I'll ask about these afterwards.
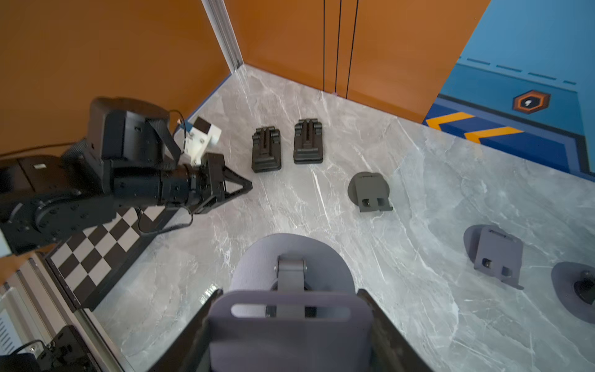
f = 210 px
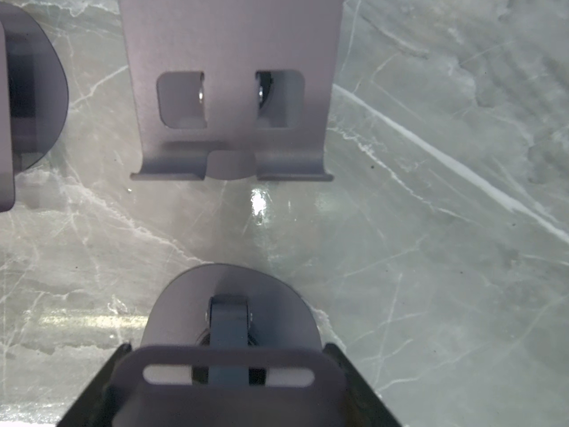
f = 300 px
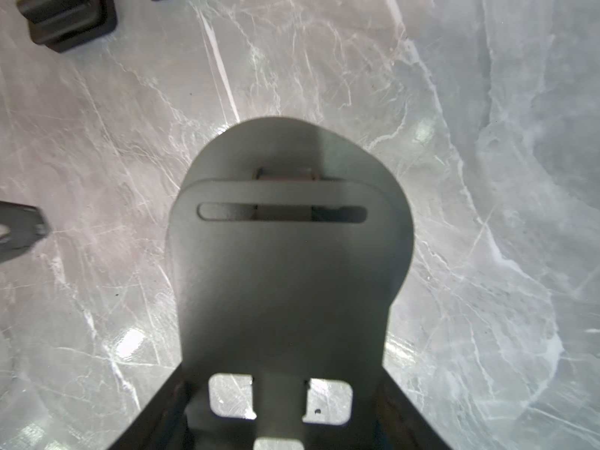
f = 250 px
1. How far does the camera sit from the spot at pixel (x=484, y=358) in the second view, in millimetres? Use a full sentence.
The spot at pixel (x=484, y=358) in the second view appears at a camera distance of 167 millimeters.
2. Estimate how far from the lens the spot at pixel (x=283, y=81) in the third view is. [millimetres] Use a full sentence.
The spot at pixel (x=283, y=81) in the third view sits 190 millimeters from the camera.
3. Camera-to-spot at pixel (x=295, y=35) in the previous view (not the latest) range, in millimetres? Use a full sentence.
The spot at pixel (x=295, y=35) in the previous view (not the latest) sits 80 millimeters from the camera.
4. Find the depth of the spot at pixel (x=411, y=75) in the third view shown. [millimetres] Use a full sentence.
The z-distance from the camera to the spot at pixel (x=411, y=75) in the third view shown is 181 millimeters.
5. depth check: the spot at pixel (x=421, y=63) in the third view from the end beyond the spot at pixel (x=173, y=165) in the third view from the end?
Yes
